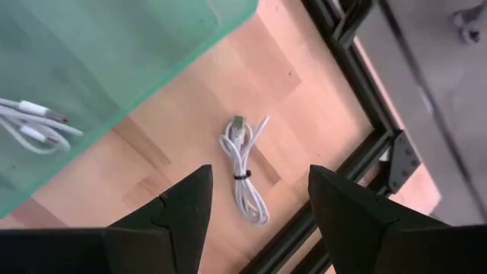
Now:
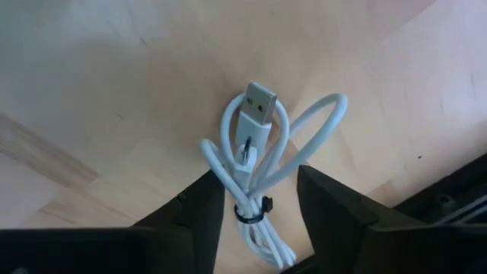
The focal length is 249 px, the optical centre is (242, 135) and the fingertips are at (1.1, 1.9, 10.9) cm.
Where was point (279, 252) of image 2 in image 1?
[262, 210]
